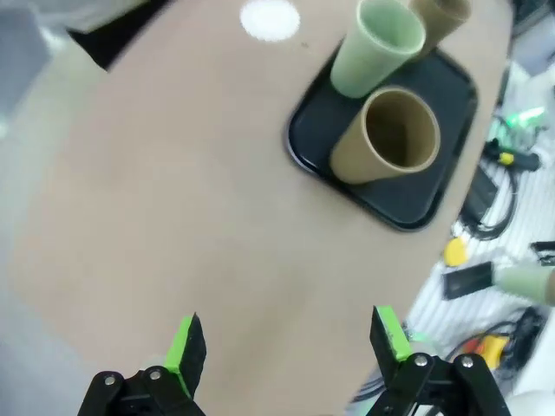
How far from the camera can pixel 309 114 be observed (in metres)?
0.439

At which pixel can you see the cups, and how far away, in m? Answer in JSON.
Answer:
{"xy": [386, 139], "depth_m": 0.389}

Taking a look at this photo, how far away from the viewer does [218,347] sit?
40.6 centimetres

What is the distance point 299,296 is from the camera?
0.421m

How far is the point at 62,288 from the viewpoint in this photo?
0.388 m

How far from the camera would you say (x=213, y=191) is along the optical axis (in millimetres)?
419

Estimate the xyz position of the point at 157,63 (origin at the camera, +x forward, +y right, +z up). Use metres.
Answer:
(0.423, -0.180, 0.224)

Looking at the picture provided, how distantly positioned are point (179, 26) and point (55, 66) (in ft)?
4.517

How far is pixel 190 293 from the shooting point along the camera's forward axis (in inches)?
16.04

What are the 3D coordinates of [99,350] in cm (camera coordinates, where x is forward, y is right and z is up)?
(38.9, -26.3, -21.1)

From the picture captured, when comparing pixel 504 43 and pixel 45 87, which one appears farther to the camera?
pixel 45 87

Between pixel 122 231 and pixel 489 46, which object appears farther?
pixel 489 46

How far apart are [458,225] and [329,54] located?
44.8 centimetres

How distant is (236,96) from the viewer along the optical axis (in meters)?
0.432

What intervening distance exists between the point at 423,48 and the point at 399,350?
47.1 centimetres

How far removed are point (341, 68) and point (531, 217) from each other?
676 millimetres

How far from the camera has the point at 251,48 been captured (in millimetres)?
441

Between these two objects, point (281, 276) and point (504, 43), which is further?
point (504, 43)
